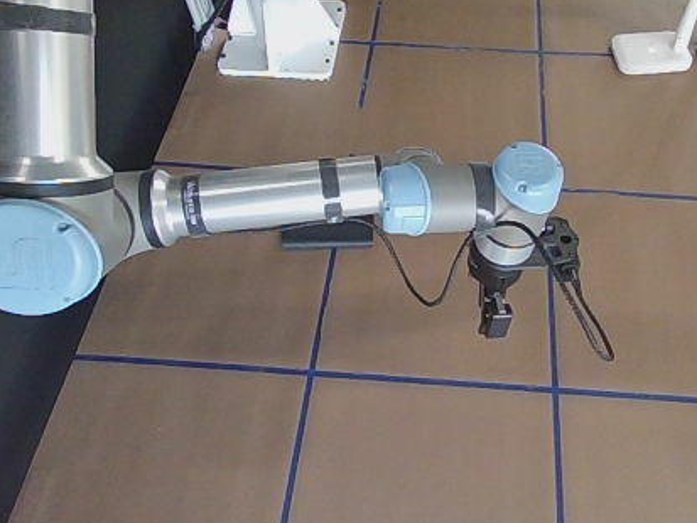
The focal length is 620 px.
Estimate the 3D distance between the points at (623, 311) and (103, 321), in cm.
90.1
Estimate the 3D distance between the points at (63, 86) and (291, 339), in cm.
59.9
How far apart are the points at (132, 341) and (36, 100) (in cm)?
61.3
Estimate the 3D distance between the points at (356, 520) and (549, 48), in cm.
107.0
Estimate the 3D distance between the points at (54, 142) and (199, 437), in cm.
57.1
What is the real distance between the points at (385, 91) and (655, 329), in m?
0.745
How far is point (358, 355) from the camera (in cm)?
103.9
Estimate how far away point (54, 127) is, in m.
0.576
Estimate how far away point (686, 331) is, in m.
1.066
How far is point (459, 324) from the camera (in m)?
1.071
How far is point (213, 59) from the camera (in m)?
1.445
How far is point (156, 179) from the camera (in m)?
0.732
